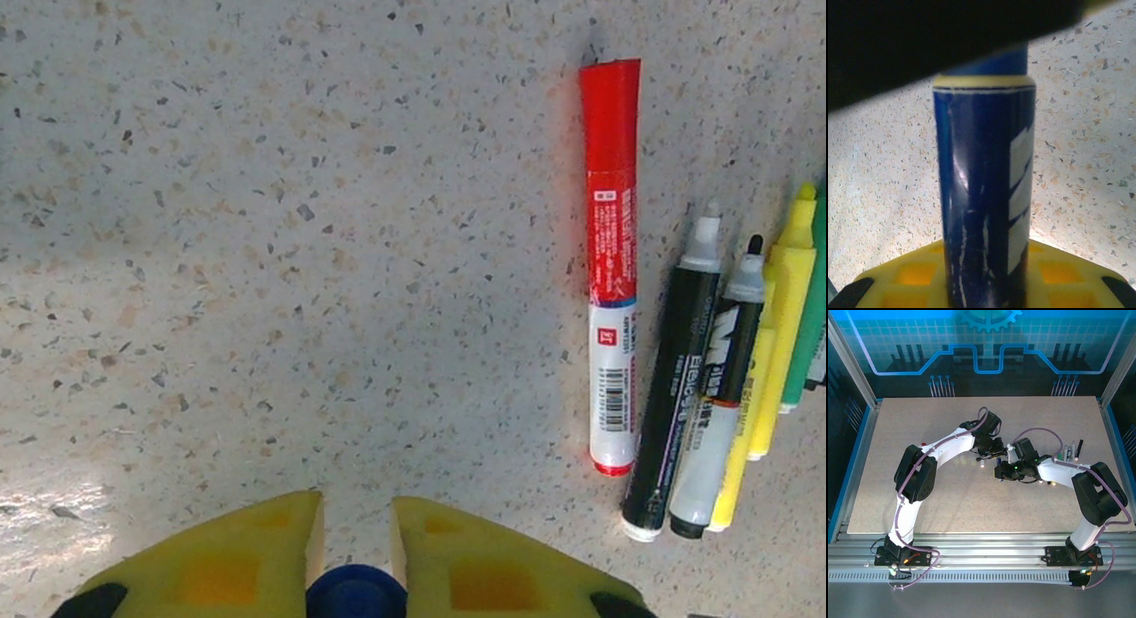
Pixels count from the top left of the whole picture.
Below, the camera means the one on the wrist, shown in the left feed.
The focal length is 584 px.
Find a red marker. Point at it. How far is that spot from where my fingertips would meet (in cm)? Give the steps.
Where the fingertips would meet: at (355, 526), depth ≈ 9.3 cm
Red marker: at (614, 256), depth ≈ 18.3 cm
Forward = object depth - fingertip depth = 18.3 - 9.3 = 9.0 cm
Right of the fingertips ≈ 8.3 cm
Down from the fingertips ≈ -5.2 cm
Total distance = √(forward² + right² + down²) = √(9.0² + 8.3² + (-5.2)²) = 13.3 cm
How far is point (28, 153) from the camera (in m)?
0.115
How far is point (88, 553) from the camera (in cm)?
14.3
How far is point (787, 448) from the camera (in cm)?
30.4
